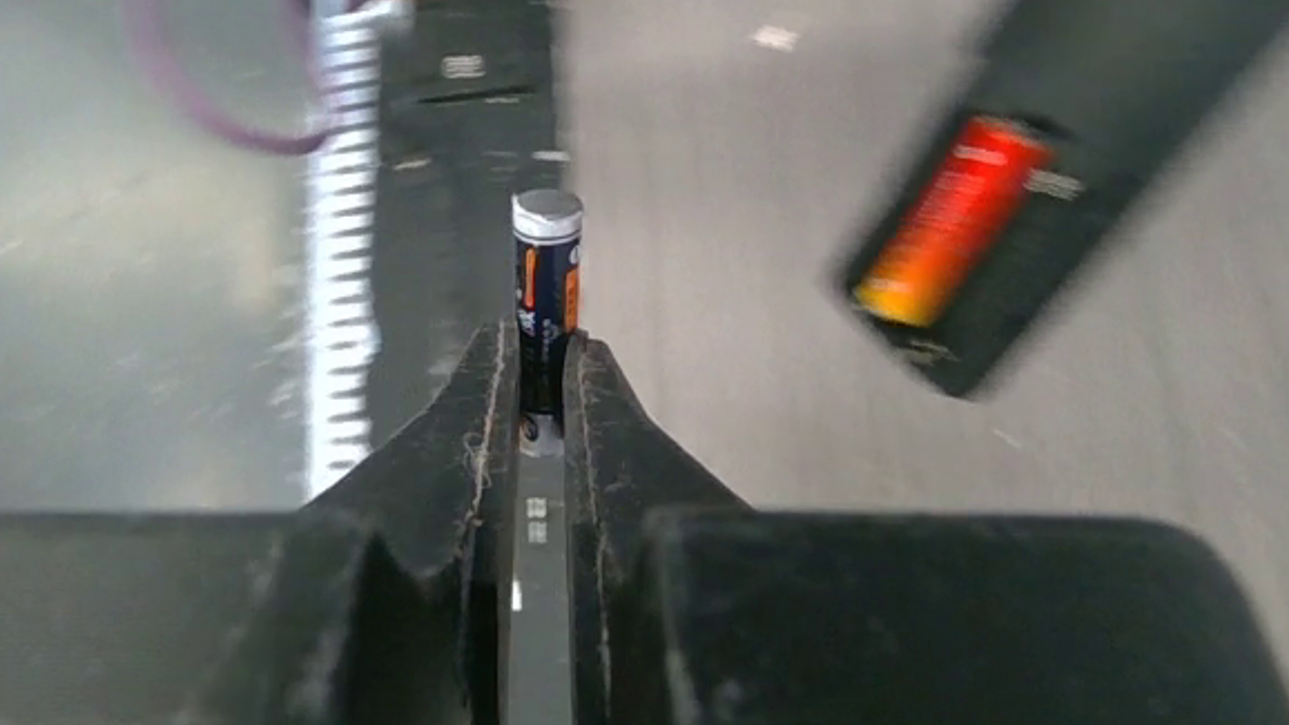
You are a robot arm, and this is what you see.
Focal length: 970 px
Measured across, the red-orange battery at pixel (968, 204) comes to 1.4 centimetres.
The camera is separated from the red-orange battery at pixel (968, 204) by 16.5 centimetres.
